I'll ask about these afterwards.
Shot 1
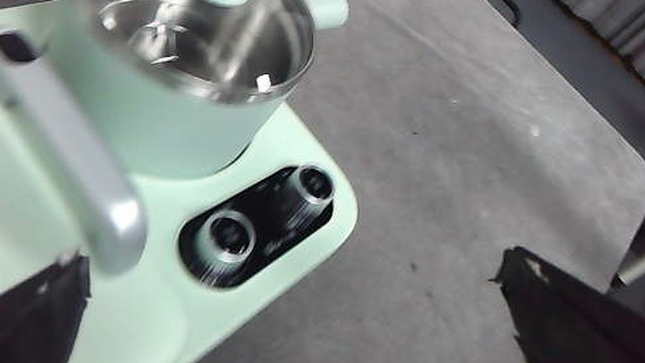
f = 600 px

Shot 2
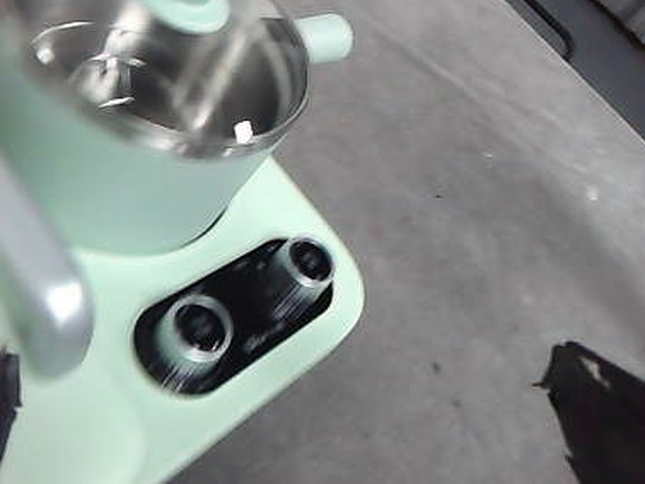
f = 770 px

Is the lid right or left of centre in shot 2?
left
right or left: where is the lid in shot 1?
left
